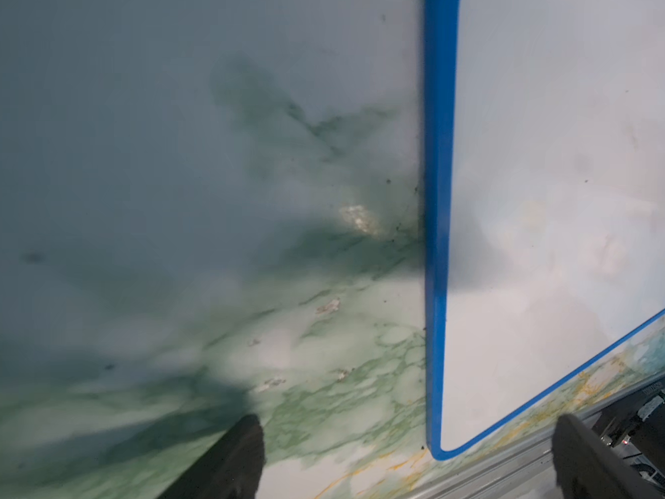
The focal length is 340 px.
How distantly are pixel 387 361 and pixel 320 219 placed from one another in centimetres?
6.4

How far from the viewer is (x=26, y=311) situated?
74 mm

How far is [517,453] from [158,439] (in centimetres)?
25.5

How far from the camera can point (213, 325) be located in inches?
3.52

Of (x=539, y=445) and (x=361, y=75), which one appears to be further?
(x=539, y=445)

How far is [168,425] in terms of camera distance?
100 millimetres

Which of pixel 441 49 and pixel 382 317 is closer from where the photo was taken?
pixel 441 49

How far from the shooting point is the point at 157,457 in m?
0.105

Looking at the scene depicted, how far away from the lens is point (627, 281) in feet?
0.530

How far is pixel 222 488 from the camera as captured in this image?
8.4 cm

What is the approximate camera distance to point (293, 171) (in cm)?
7.6

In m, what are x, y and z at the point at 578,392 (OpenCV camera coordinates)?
(0.194, 0.106, 0.233)

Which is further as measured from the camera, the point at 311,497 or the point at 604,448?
the point at 311,497

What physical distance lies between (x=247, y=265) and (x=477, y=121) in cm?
6.7

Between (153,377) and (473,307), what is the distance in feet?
0.338

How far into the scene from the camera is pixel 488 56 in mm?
74

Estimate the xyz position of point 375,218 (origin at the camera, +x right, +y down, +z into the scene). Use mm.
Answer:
(12, -8, 89)
